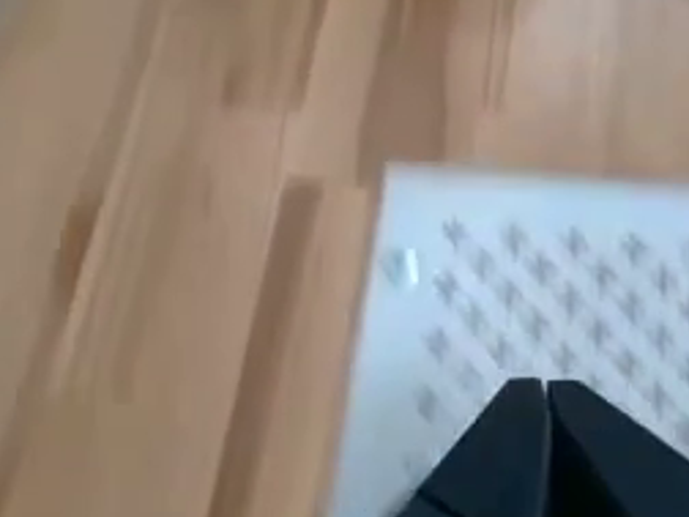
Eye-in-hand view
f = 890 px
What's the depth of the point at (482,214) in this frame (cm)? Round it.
24 cm
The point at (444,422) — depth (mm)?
222 mm
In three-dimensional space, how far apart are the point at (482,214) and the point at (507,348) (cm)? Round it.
4 cm
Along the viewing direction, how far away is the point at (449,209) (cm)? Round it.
25 cm
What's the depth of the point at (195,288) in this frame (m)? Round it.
0.43 m
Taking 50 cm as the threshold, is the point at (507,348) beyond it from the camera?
no
